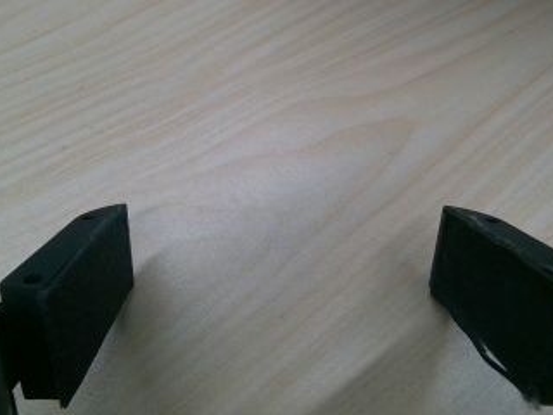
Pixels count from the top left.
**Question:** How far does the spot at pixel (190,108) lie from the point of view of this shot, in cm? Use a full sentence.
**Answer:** The range from the camera to the spot at pixel (190,108) is 13.0 cm.

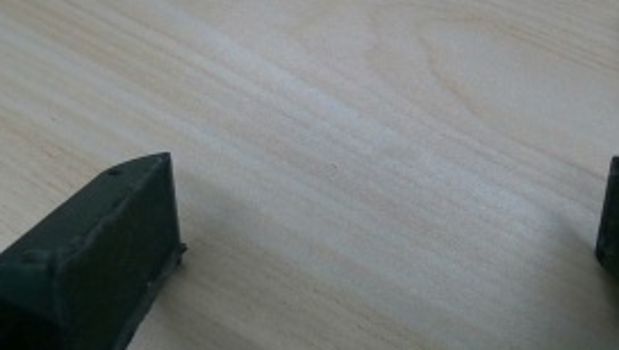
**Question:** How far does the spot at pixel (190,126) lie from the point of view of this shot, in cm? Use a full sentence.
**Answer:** The range from the camera to the spot at pixel (190,126) is 11.8 cm.

